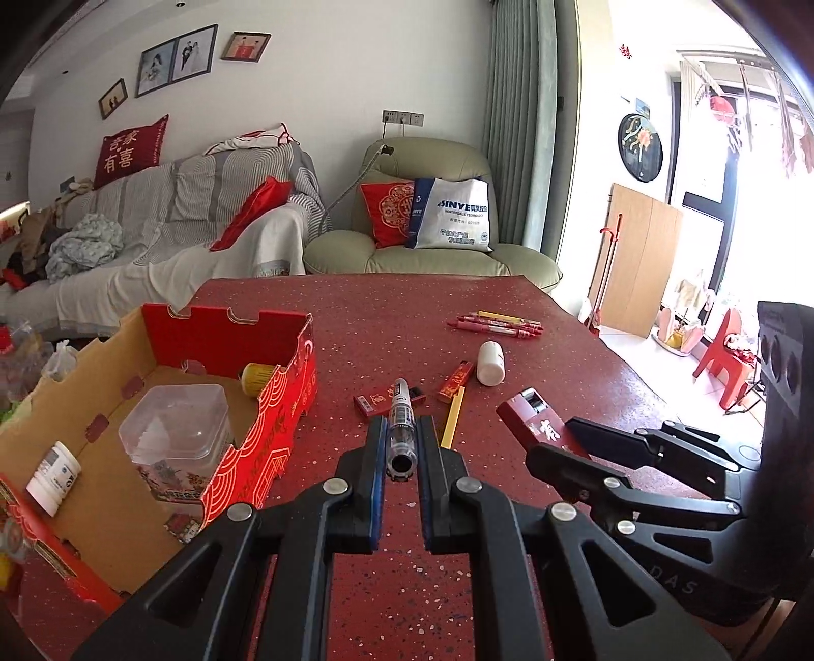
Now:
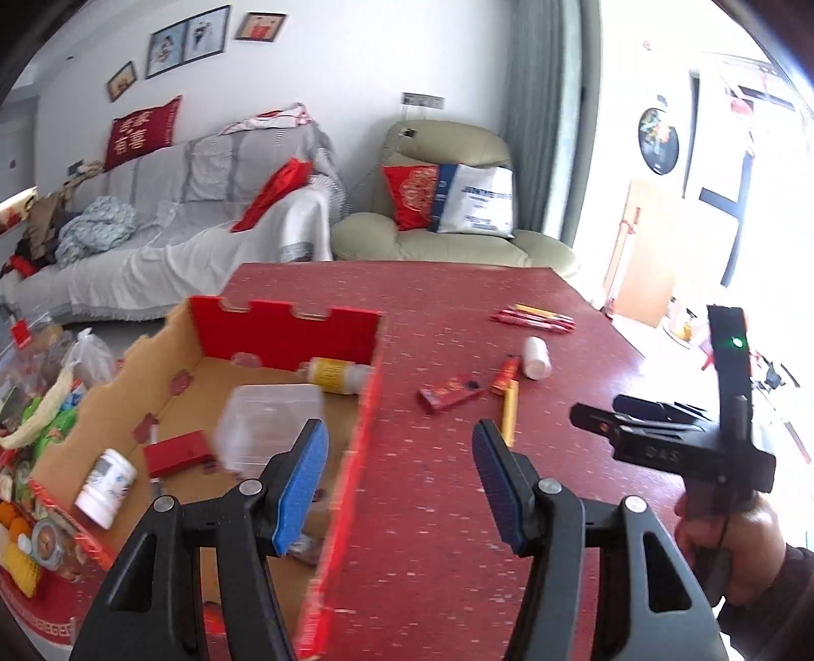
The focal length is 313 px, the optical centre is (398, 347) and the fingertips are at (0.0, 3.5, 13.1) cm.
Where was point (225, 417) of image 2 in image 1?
[133, 414]
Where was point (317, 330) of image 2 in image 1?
[250, 334]
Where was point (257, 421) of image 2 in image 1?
[165, 418]
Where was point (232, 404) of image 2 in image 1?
[142, 403]
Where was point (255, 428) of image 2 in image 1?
[163, 425]
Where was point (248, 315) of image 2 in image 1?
[191, 321]
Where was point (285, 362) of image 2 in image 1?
[226, 369]
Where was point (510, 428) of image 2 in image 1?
[452, 435]
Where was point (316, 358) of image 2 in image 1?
[250, 363]
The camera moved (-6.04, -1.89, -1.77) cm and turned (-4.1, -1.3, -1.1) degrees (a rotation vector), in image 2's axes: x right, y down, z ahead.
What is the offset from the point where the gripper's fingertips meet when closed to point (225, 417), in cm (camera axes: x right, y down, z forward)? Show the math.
Match in image 1: (133, 414)
Lens distortion: too large to triangulate
Depth by eye ≈ 18.4 cm
Right of the camera ≈ -11.7 cm
Down from the camera ≈ 4.7 cm
From the fingertips = (right, down, depth) - fingertips = (-11.7, 4.7, 18.4) - (0.0, 3.5, 13.1) = (-11.7, 1.2, 5.3) cm
Between the fingers? no
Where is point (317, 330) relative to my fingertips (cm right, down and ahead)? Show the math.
Match in image 1: (250, 334)
Lens distortion: too large to triangulate
Depth by eye ≈ 31.6 cm
Right of the camera ≈ -8.4 cm
Down from the camera ≈ -1.8 cm
From the fingertips = (right, down, depth) - fingertips = (-8.4, -1.8, 31.6) - (0.0, 3.5, 13.1) = (-8.4, -5.3, 18.5) cm
Between the fingers? no
